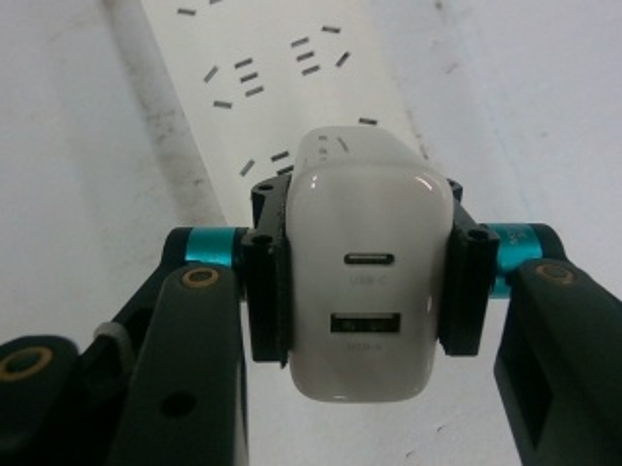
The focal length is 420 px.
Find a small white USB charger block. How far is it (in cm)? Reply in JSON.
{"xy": [368, 282], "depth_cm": 9.2}
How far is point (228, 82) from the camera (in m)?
0.172
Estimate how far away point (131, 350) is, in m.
0.074
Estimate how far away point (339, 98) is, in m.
0.174
